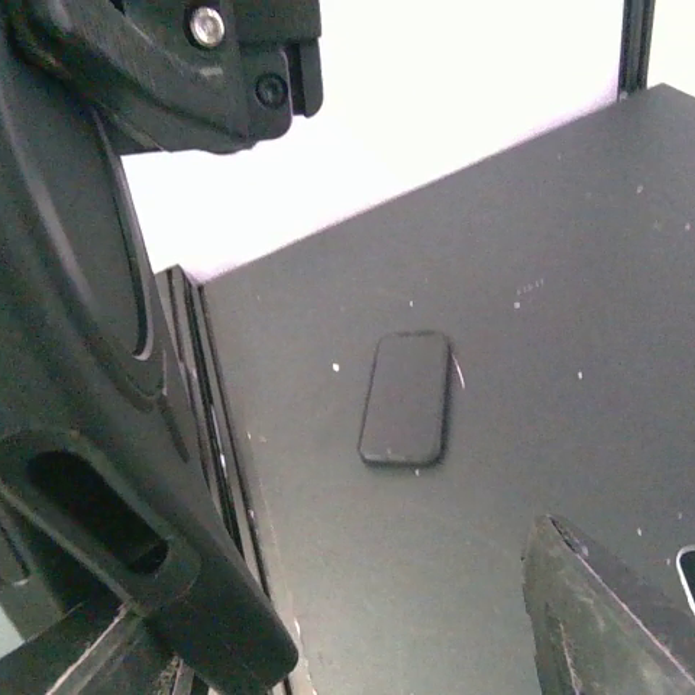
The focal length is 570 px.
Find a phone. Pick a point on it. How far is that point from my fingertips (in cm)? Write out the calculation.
Where the fingertips would meet: pixel (374, 546), depth ≈ 9.6 cm
Phone: pixel (407, 398), depth ≈ 53.8 cm
Forward = object depth − fingertip depth = 53.8 − 9.6 = 44.2 cm
Right of the fingertips ≈ 4.4 cm
Down from the fingertips ≈ 1.3 cm
Distance = √(forward² + right² + down²) = √(44.2² + 4.4² + 1.3²) = 44.4 cm
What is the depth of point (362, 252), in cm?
72.6
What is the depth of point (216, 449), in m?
0.58
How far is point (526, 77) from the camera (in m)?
0.77
